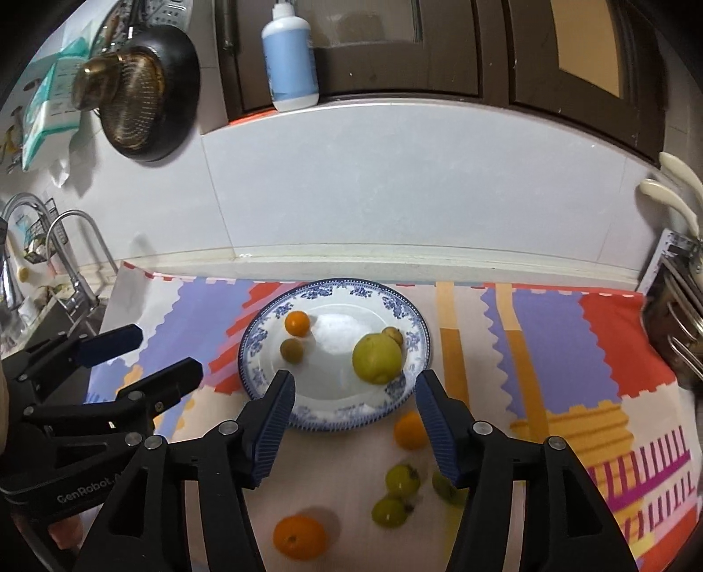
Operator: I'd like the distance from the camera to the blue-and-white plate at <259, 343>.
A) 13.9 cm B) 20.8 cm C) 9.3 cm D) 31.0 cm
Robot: D) 31.0 cm
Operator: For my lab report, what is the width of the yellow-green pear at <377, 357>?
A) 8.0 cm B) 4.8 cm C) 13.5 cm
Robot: B) 4.8 cm
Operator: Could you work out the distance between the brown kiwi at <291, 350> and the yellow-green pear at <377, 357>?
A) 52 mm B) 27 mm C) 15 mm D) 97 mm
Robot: D) 97 mm
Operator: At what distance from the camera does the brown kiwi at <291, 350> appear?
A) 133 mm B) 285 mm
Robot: B) 285 mm
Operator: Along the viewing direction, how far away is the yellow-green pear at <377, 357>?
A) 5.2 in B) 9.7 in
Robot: B) 9.7 in
